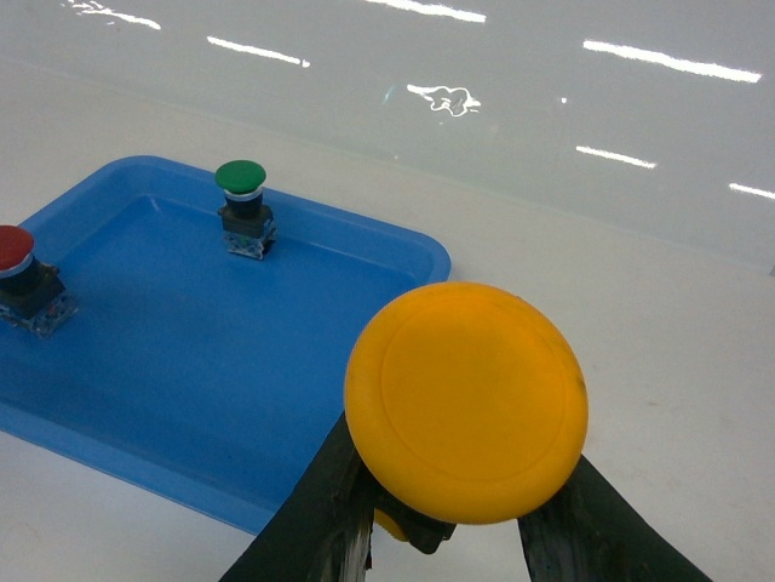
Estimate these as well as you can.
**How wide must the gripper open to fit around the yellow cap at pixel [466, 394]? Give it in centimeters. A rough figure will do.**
~4 centimeters

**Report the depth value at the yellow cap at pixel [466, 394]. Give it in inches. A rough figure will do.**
~3 inches

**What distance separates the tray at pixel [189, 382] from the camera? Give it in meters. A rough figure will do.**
~0.33 meters

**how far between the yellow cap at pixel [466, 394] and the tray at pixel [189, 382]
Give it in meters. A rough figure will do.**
~0.30 meters

